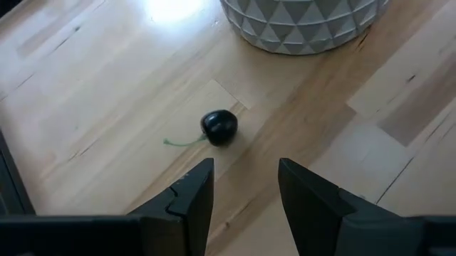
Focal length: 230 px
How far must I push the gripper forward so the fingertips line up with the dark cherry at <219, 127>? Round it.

About 0.04 m, forward only.

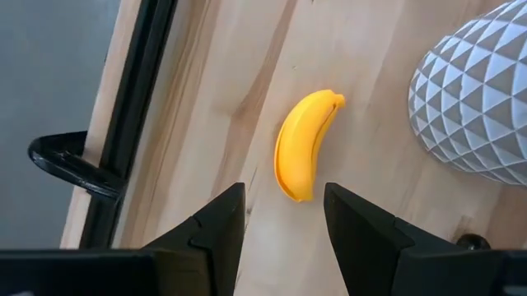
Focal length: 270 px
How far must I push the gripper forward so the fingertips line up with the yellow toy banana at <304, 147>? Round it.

About 0.10 m, forward only.

